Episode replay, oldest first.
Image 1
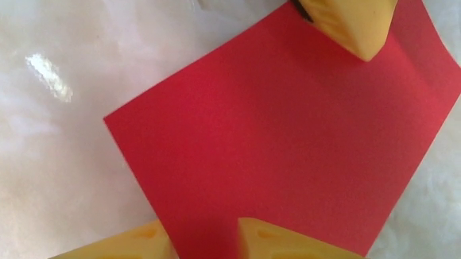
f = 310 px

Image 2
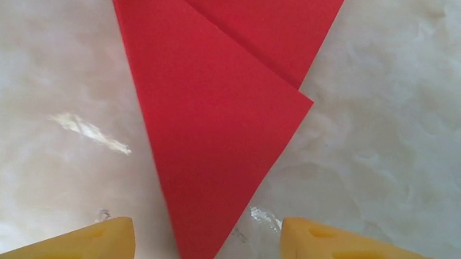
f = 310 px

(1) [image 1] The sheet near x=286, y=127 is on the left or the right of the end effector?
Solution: right
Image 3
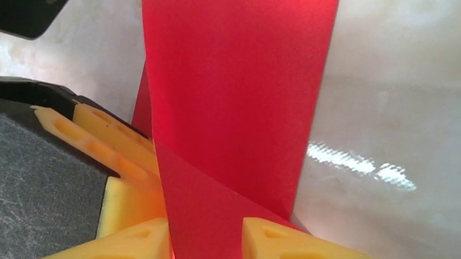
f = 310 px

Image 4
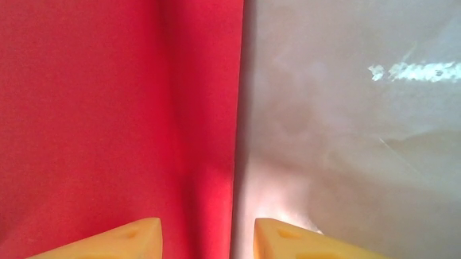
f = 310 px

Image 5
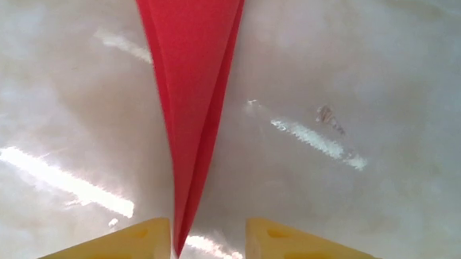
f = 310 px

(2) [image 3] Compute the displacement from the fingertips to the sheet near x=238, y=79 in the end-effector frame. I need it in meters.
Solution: right 0.013, up 0.029, forward 0.053
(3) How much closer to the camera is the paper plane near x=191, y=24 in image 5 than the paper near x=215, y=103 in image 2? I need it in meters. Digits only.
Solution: 0.037
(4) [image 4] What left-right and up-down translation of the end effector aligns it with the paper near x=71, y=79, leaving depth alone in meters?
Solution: left 0.040, up 0.042
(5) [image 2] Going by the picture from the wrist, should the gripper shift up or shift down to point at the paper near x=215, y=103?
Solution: up
